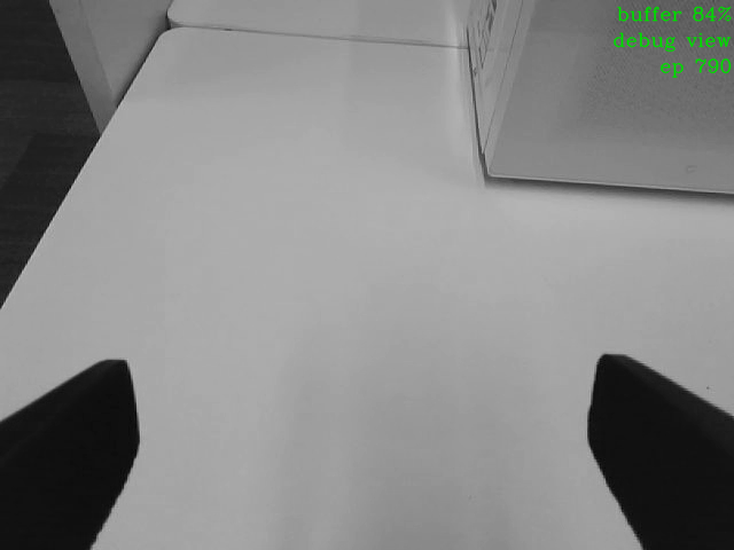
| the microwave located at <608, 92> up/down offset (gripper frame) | Up by 3 cm |
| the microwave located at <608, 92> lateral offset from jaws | Right by 19 cm |
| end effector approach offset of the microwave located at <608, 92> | 35 cm |
